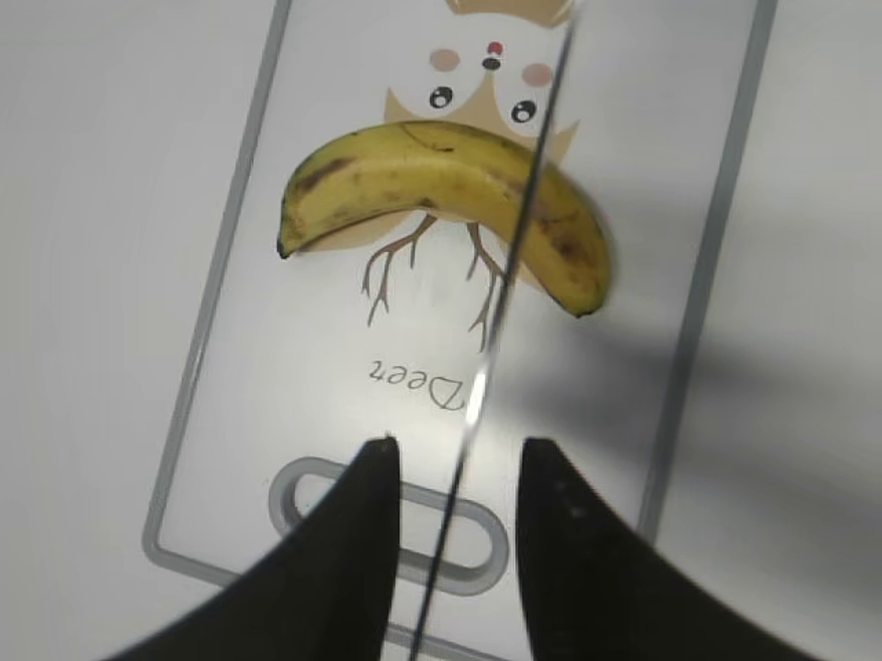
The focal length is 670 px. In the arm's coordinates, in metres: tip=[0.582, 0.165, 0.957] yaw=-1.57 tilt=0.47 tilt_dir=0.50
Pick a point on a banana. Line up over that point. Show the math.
Banana: pixel (448, 168)
Spot straight below the gripper: (547, 409)
Error right in the image ≈ -0.034 m
Error up in the image ≈ 0.096 m
Image right, in the arm's axes = (cos(yaw), sin(yaw)) = (cos(-1.57), sin(-1.57)) = (0.001, -1.000)
Image up, in the arm's axes = (-sin(yaw), cos(yaw)) = (1.000, 0.001)
Move = error right · image right + error up · image up = -0.034 · (0.001, -1.000) + 0.096 · (1.000, 0.001) = (0.096, 0.034) m
New position = tip + move = (0.582, 0.165) + (0.096, 0.034) = (0.678, 0.199) m
Distance to move = √(0.096² + 0.034²) = 0.102 m
Lined up before the move (within 0.02 m)? 0.102 ≥ 0.02, so no
